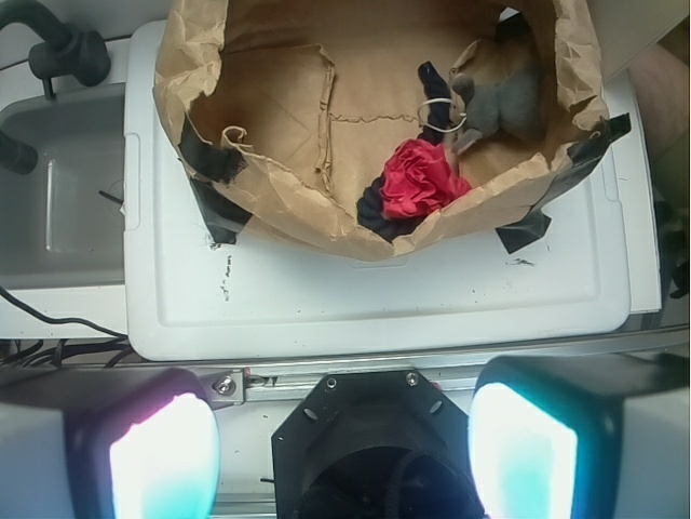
Give me the range from the camera to point (605,198).
[a] 0.545 m [b] 0.284 m [c] 0.148 m
Answer: [b]
Of the white plastic lid @ (377,297) and the grey bin @ (65,184), which lies nearer to the camera?
[a] the grey bin [b] the white plastic lid
Answer: [b]
Length of the straight line joining the white plastic lid @ (377,297) and point (80,317)?
[a] 0.257 m [b] 0.417 m [c] 0.159 m [d] 0.098 m
Answer: [a]
is the camera less than 0.18 m away from point (254,269)
[a] No [b] Yes
Answer: [a]
please estimate depth for point (80,317)
[a] 0.176 m [b] 0.300 m [c] 0.513 m
Answer: [b]
please estimate depth for point (642,123)
[a] 0.193 m [b] 0.316 m
Answer: [b]
What's the straight distance from the grey bin @ (65,184) over to point (642,123)?
[a] 0.952 m [b] 0.583 m
Answer: [b]
